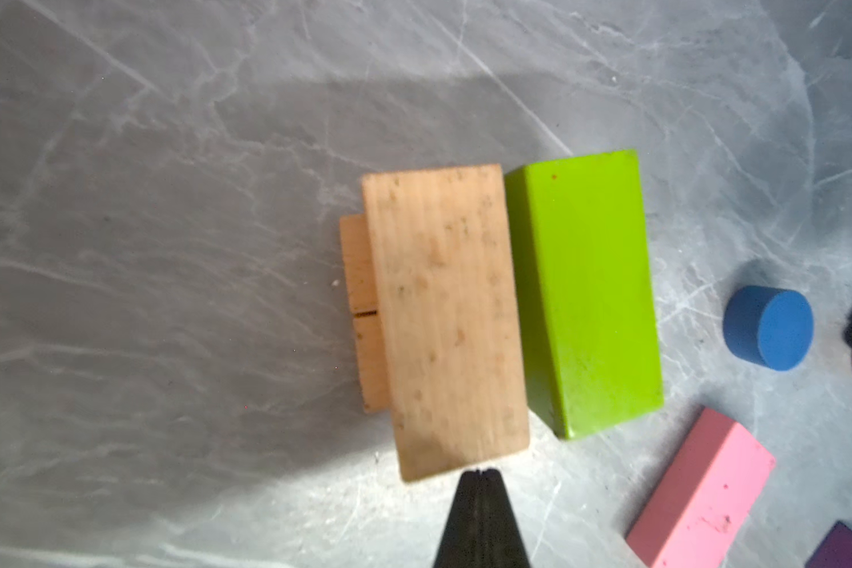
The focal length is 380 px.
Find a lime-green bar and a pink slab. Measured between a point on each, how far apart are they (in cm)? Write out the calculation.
Lime-green bar: at (577, 199), depth ≈ 8.7 cm
Pink slab: at (695, 514), depth ≈ 14.1 cm
Gap in the image plane ≈ 11.4 cm
Depth gap = 14.1 − 8.7 = 5.4 cm
Straight-line distance = √(gap in the image plane² + depth gap²) = √(11.4² + 5.4²) = 12.6 cm
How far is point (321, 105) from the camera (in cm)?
11.1
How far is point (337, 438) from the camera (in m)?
0.12
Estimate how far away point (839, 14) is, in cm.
16.7
